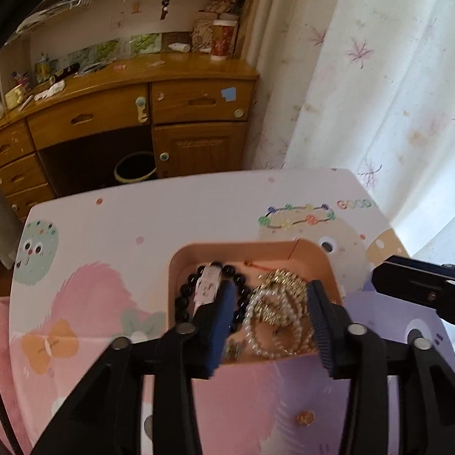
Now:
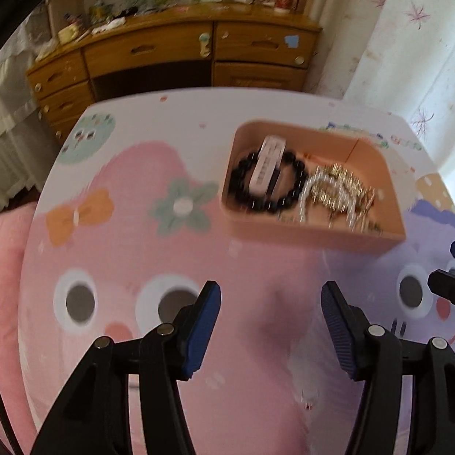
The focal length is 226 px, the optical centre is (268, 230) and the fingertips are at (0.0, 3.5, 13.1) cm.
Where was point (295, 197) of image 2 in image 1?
[239, 319]
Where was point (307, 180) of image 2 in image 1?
[250, 300]
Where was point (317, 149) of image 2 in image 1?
[257, 255]
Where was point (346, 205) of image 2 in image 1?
[291, 319]
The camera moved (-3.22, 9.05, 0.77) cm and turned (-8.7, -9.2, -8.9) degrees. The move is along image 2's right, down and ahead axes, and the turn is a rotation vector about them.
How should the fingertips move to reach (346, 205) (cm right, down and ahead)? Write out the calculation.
Match in image 1: (291, 319)
Lens distortion: too large to triangulate
Depth ~ 22.4 cm
Right of the camera ~ 8.2 cm
Down from the camera ~ -2.6 cm
Offset = (right, down, depth) - fingertips = (8.2, -2.6, 22.4) - (0.0, 3.5, 13.1) = (8.2, -6.1, 9.3) cm
Between the fingers? no
